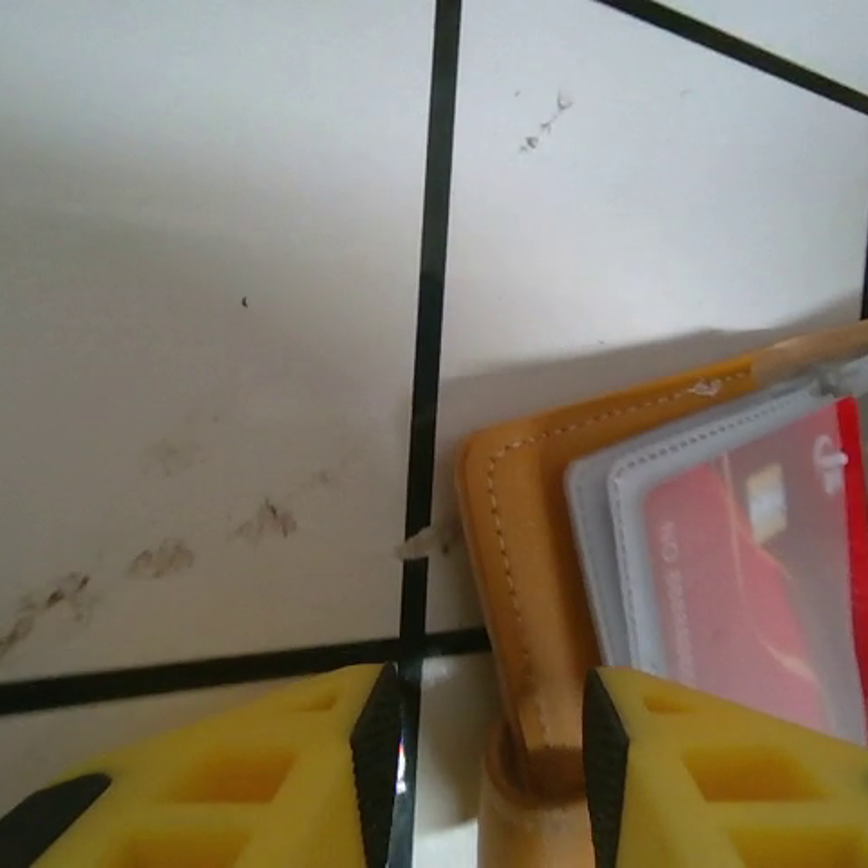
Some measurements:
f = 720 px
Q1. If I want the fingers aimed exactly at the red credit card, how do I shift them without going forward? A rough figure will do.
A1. 0.04 m right, 0.00 m up.

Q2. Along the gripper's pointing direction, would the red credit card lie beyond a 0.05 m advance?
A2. Nope.

